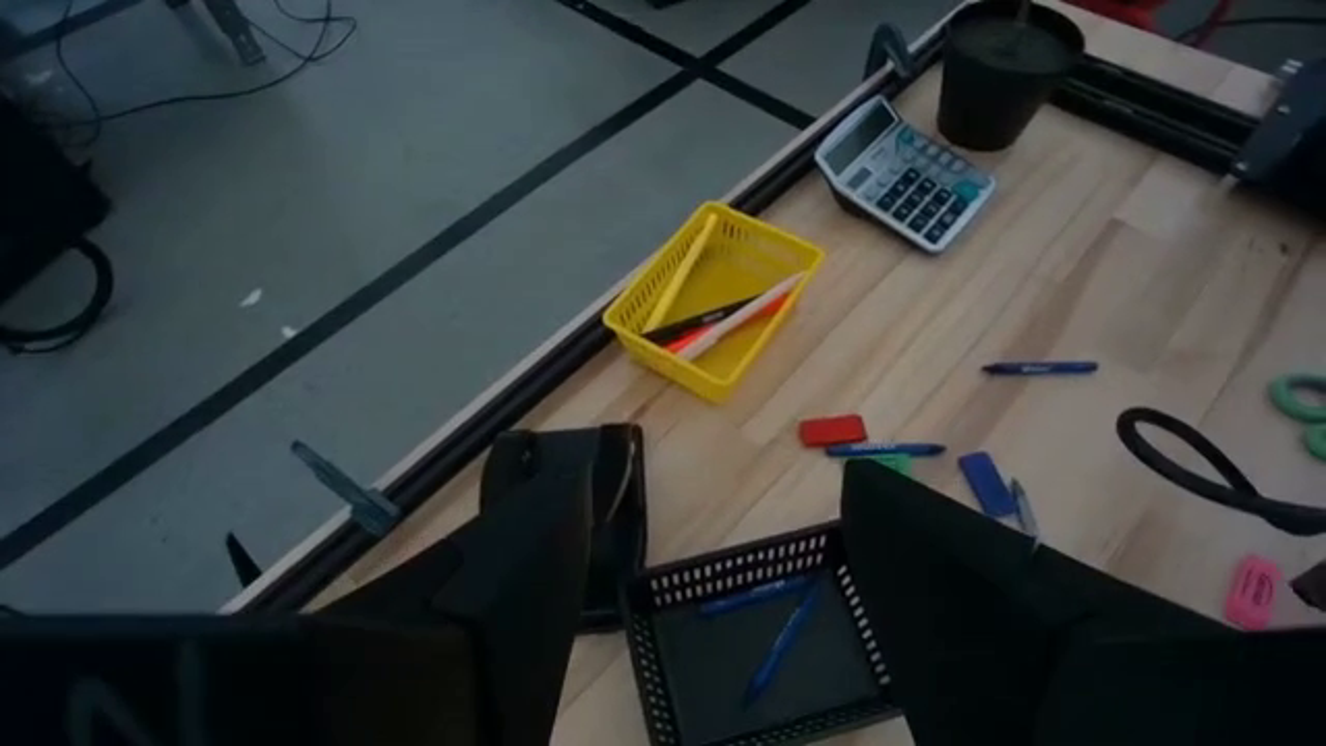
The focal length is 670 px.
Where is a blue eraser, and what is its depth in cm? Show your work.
Position in the image: (978, 467)
Endpoints: (971, 454), (1004, 514)
Size in the image = sqrt((1004 - 971)^2 + (514 - 454)^2) = 68 px
Actual size ≈ 4.7 cm
Distance = focal length * actual size / size in the image = 670 * 4.7 / 68 = 46.3 cm
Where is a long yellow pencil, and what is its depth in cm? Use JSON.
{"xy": [711, 224], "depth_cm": 55.9}
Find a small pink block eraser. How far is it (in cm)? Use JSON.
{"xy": [1254, 583], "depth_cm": 43.4}
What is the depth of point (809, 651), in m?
0.421
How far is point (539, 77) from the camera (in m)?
2.169
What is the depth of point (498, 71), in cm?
219.1
